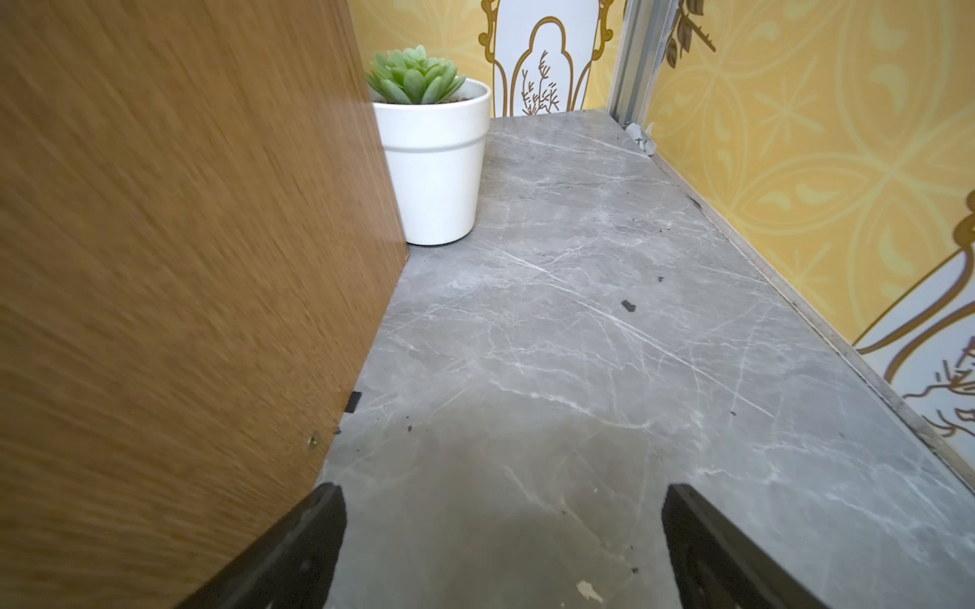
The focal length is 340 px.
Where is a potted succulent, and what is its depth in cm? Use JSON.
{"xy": [434, 123], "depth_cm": 19.4}
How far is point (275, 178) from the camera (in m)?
0.118
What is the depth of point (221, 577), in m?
0.063
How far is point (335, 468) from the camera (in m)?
0.163
